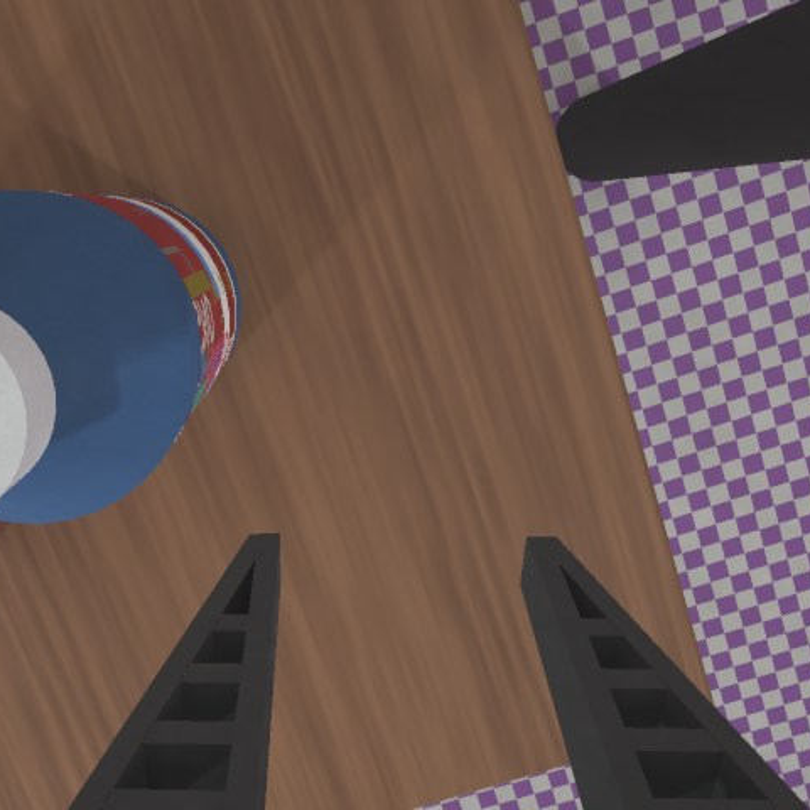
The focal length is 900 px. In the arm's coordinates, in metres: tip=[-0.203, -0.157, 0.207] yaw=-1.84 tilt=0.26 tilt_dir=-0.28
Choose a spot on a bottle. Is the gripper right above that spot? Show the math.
Bottle: at (19, 361)
Going straight down, the gripper lands at: (358, 366)
Error right in the picture ≈ -0.050 m
Error up in the picture ≈ 0.024 m
Picture right, in the arm's axes = (cos(yaw), sin(yaw)) = (cos(-1.84), sin(-1.84)) = (-0.266, -0.964)
Picture up, in the arm's axes = (-sin(yaw), cos(yaw)) = (0.964, -0.266)
Move = error right · picture right + error up · picture up = -0.050 · (-0.266, -0.964) + 0.024 · (0.964, -0.266) = (0.036, 0.042) m
New position = tip + move = (-0.203, -0.157) + (0.036, 0.042) = (-0.167, -0.115) m
Distance to move = √(0.036² + 0.042²) = 0.055 m
Lined up (within 0.02 m)? 0.055 ≥ 0.02, so no
